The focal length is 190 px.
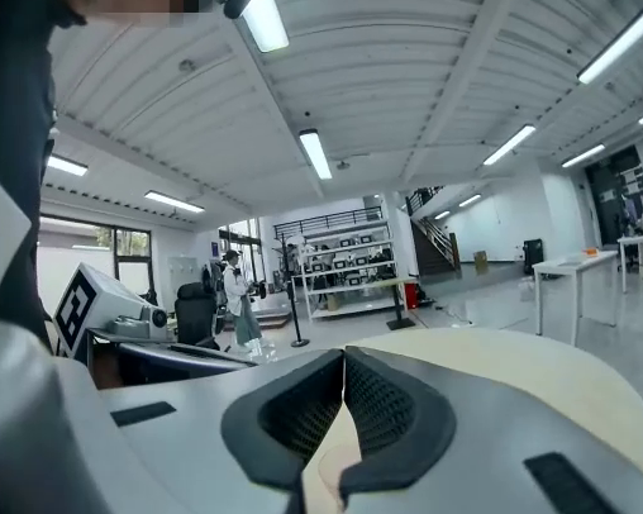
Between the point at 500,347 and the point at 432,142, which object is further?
the point at 432,142

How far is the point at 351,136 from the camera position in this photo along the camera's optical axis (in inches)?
98.27

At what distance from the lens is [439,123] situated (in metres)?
1.919

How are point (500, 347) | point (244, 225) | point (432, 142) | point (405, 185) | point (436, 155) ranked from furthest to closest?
point (244, 225) → point (405, 185) → point (436, 155) → point (432, 142) → point (500, 347)

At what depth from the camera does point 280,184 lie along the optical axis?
3737mm

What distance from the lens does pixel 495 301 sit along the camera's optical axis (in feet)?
8.183

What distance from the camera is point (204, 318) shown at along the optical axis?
1.806 meters

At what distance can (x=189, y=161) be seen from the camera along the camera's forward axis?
95.79 inches

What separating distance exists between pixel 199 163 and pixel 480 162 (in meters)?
5.463

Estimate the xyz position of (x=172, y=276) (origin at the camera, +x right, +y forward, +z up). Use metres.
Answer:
(-3.463, 3.942, -0.463)

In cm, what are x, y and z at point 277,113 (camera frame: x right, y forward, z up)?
(-48.1, 168.8, 146.4)

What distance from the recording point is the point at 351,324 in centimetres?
332.5

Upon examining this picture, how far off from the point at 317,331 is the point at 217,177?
3.219 meters

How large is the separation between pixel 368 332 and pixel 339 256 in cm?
177.6

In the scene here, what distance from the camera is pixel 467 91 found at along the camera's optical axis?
1477 millimetres

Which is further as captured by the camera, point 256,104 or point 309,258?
point 309,258

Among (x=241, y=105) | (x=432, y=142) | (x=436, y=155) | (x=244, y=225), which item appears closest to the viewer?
(x=241, y=105)

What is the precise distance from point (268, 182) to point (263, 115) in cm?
175.0

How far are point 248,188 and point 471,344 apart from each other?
13.433 feet

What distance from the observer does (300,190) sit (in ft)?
13.605

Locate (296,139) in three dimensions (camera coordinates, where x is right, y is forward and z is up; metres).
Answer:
(-0.351, 2.289, 1.529)

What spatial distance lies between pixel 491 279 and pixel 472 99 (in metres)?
3.840

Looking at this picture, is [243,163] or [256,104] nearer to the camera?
[256,104]
